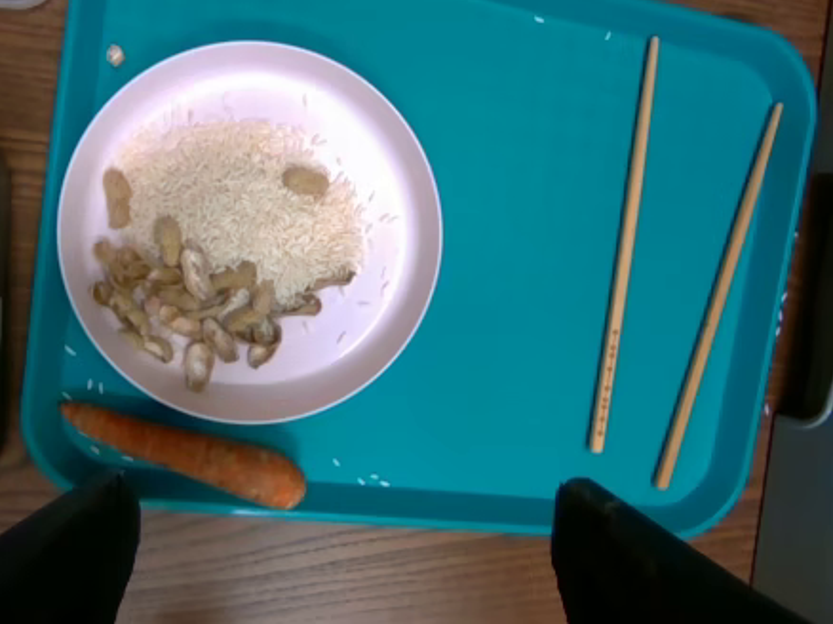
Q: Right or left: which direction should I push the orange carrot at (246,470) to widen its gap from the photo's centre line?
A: Left.
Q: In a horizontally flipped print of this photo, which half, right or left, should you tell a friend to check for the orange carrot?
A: Right.
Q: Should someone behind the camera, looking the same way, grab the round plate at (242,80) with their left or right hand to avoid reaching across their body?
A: Left.
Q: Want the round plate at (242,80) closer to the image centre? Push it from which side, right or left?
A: Left.
